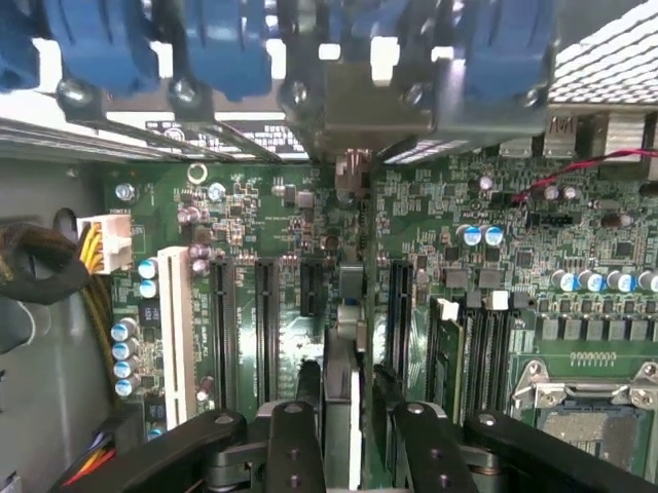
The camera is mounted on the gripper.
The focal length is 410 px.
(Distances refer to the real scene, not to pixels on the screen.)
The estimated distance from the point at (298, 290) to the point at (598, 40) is 14 centimeters.
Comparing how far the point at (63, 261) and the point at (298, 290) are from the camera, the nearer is the point at (63, 261).
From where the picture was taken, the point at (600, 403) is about 20 centimeters away.
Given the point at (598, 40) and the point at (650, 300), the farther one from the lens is the point at (650, 300).
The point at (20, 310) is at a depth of 14 centimeters.
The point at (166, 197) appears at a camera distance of 18 centimeters.
